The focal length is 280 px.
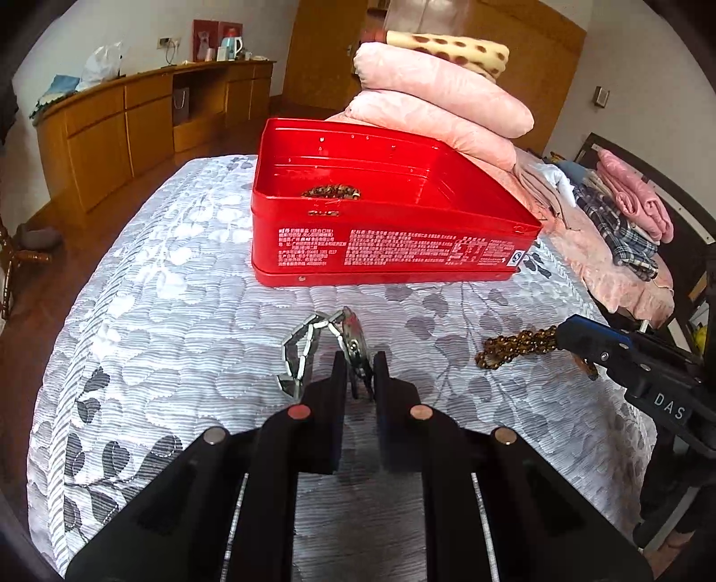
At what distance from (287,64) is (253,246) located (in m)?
4.241

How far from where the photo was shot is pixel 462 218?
17.7 centimetres

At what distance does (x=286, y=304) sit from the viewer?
0.582 ft

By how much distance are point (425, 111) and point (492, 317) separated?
2.719ft

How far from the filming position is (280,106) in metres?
2.878

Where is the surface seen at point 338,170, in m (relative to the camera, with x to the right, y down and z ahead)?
(-0.030, -0.166, 0.344)

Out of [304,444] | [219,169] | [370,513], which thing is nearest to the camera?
[304,444]

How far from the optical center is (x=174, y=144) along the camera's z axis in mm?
1254

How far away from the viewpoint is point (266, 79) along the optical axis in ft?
6.274

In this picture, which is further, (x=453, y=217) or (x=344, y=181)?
(x=344, y=181)

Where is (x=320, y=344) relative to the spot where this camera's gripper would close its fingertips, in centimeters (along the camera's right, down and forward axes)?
(-2.4, -0.5, 3.1)

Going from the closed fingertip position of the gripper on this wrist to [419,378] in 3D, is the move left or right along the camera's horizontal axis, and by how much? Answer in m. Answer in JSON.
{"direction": "right", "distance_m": 0.037}

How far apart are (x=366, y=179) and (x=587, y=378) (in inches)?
13.95

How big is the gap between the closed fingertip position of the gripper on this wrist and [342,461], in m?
0.049

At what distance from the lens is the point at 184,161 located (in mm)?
1281

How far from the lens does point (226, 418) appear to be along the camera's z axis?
117 mm

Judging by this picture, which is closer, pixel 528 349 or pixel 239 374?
pixel 239 374

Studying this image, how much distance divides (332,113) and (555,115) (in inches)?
111.17

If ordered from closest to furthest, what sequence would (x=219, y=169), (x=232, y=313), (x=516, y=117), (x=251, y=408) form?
(x=251, y=408), (x=232, y=313), (x=219, y=169), (x=516, y=117)

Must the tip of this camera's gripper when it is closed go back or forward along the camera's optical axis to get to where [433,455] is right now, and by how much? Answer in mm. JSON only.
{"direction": "back", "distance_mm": 71}

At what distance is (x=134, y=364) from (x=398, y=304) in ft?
0.600

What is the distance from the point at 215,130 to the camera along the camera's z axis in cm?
153.1

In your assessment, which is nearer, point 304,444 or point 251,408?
point 304,444

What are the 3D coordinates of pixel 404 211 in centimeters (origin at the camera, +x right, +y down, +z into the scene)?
(2.7, -5.1, 16.2)

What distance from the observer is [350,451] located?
121mm

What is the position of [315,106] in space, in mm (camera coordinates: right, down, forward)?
(-626, -2602, 3145)

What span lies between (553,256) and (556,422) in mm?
269
